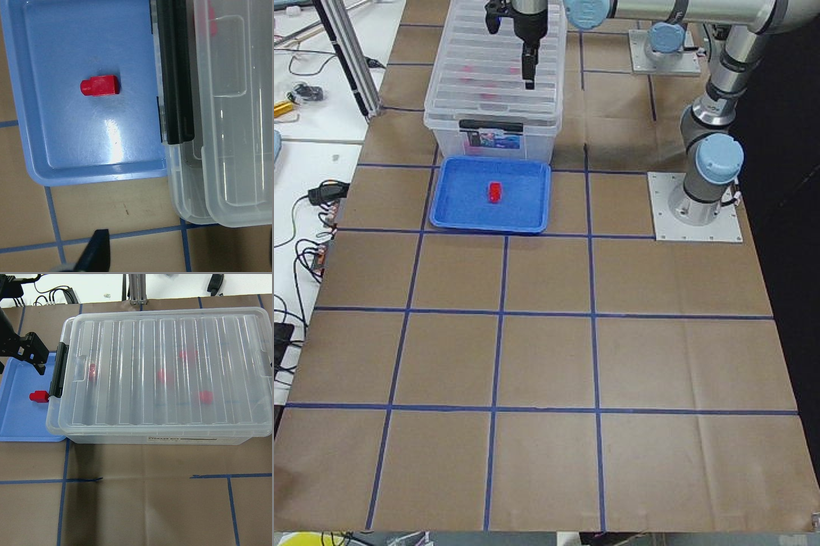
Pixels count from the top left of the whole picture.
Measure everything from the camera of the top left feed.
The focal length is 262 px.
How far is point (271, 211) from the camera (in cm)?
31.8
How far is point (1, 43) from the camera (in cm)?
44.0
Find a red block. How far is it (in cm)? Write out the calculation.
Position in the image: (100, 85)
Edges: (80, 87), (118, 84)
Span in pixels = √((118 - 80)² + (87 - 84)²) = 38 px
Actual span ≈ 6.1 cm
Distance = focal length · actual span / span in pixels = 262 · 6.1 / 38 = 42.1 cm
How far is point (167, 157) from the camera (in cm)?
31.3
